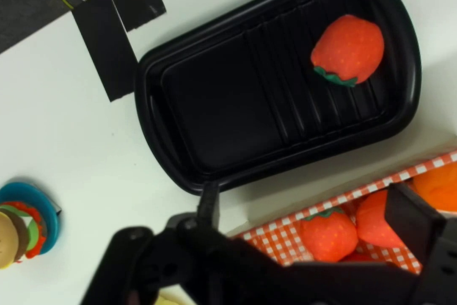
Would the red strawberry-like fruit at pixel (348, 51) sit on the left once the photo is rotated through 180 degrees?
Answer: yes
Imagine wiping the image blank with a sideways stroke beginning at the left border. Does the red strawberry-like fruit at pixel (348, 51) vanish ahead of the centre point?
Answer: no
